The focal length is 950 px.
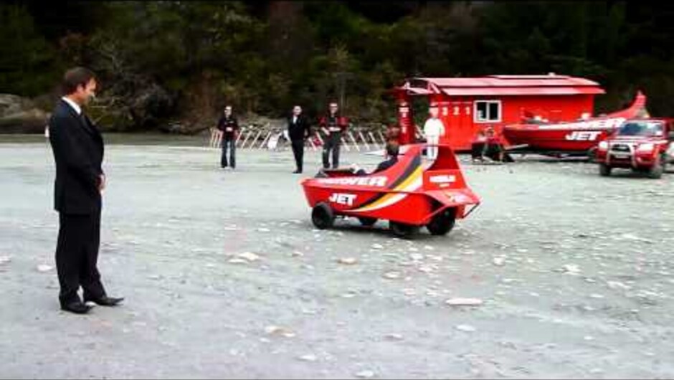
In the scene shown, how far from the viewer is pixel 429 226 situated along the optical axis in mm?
13625

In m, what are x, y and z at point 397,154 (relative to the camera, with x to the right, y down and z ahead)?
(0.89, -0.52, 13.84)

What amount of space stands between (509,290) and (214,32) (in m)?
54.6

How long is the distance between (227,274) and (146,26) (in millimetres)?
55237

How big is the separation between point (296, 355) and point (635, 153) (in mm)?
20689

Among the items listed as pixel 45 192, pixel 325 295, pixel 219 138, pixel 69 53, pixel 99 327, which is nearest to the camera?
pixel 99 327

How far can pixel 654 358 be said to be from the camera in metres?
7.26

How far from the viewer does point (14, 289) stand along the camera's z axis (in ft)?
29.7

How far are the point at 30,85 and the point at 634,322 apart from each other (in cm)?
5987

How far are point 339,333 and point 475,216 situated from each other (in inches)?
339

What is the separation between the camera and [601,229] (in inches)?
579

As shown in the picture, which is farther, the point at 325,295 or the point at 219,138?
the point at 219,138

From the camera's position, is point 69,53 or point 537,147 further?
point 69,53

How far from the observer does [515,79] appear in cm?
3791

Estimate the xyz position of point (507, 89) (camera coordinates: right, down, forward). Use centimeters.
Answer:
(653, -383, 3631)

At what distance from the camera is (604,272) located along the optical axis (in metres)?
11.0

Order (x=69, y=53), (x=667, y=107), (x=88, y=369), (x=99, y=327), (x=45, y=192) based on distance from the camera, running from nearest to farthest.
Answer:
1. (x=88, y=369)
2. (x=99, y=327)
3. (x=45, y=192)
4. (x=667, y=107)
5. (x=69, y=53)

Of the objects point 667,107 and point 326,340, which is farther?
point 667,107

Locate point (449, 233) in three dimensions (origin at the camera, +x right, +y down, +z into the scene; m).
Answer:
(1.63, 0.63, 13.80)

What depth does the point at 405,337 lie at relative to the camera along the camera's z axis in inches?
301

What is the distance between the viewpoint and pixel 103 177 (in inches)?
322

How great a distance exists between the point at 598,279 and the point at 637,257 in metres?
1.91

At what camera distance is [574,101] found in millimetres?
37875
